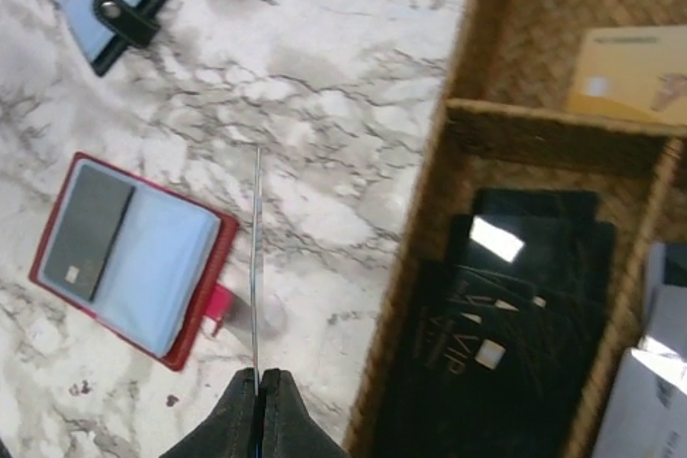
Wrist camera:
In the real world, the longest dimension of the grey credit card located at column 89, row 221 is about 85 millimetres.
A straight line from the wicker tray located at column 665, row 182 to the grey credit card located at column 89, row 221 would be 336 millimetres long.
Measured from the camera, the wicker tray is 184 millimetres away.
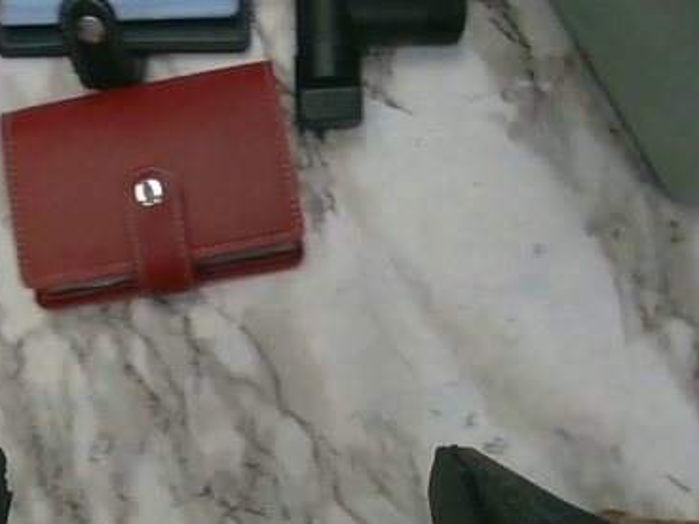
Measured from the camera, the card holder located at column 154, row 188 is 265 millimetres away.
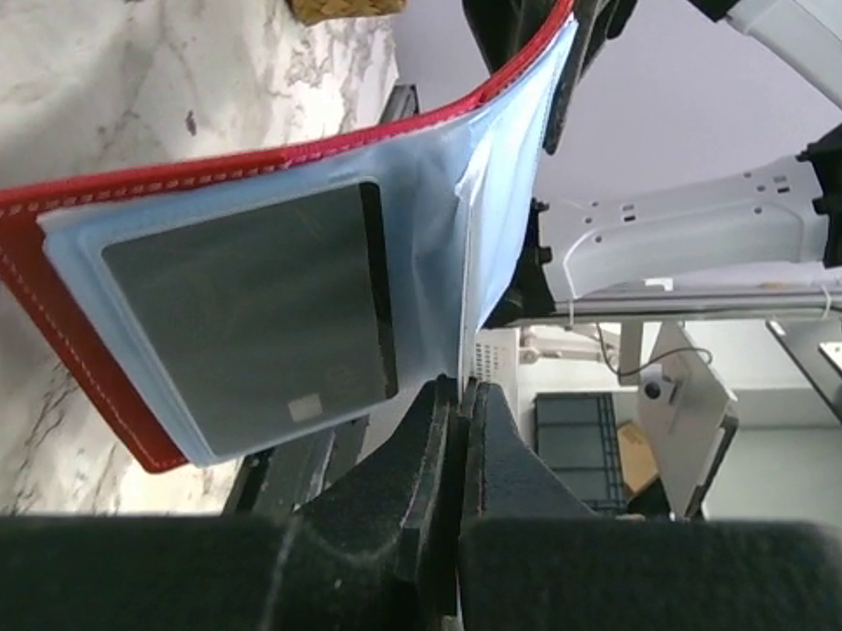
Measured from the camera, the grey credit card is 156 millimetres away.
